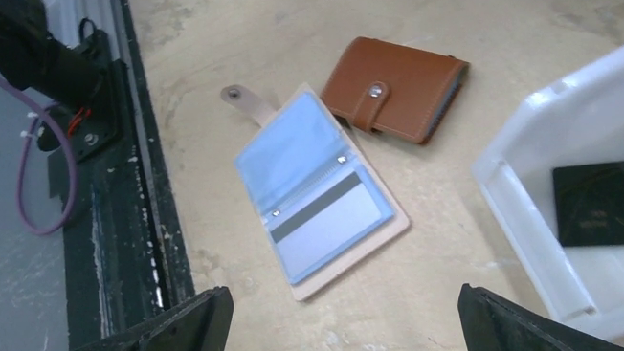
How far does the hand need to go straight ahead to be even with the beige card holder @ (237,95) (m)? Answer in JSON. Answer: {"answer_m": 0.253}
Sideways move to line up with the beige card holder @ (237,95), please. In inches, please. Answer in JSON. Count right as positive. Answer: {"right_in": -4.0}
